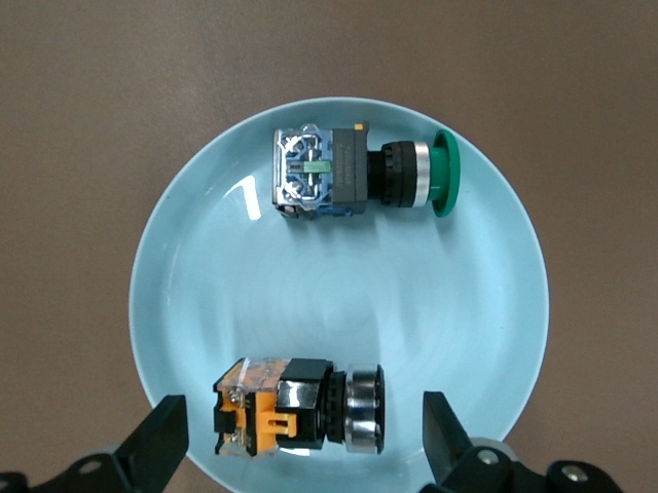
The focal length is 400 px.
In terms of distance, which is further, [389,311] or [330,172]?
[389,311]

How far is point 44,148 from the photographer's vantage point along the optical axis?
0.625ft

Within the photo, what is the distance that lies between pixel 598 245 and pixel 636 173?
43 millimetres

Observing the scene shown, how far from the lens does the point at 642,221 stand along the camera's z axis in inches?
7.89

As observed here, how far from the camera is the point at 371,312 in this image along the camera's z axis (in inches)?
7.53

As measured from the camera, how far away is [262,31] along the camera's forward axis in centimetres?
19.8

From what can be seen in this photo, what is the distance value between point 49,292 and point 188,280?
0.07 m

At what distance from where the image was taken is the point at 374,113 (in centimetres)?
18.0

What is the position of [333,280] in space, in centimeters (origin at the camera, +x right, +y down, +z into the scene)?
(0.1, 1.4, 19.1)

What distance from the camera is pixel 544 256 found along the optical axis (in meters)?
0.20

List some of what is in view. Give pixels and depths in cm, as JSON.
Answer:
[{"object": "pale blue plate", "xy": [339, 308], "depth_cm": 19.1}, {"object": "orange switch", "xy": [298, 409], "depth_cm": 15.2}]

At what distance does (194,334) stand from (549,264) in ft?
0.58

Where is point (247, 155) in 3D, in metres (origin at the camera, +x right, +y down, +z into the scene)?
(-0.040, -0.045, 0.185)

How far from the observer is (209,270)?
0.19 m

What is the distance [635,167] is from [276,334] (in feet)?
0.66

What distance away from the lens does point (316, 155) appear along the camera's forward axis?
167 millimetres

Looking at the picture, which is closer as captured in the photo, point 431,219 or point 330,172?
point 330,172
